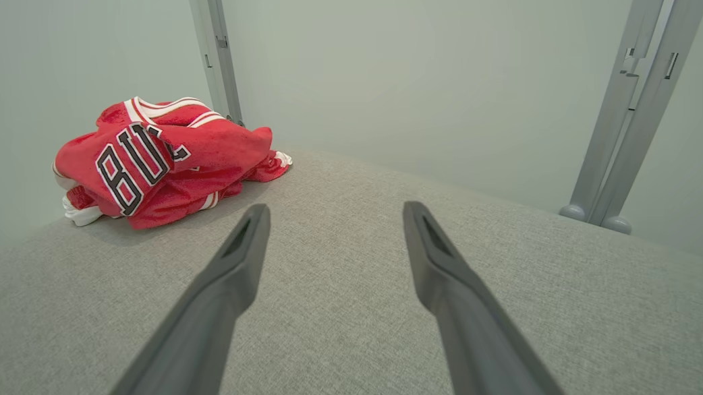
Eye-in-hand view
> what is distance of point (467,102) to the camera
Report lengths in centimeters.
approx. 64.5 centimetres
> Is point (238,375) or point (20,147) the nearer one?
point (238,375)
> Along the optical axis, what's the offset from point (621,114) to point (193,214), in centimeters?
approx. -15.9 centimetres
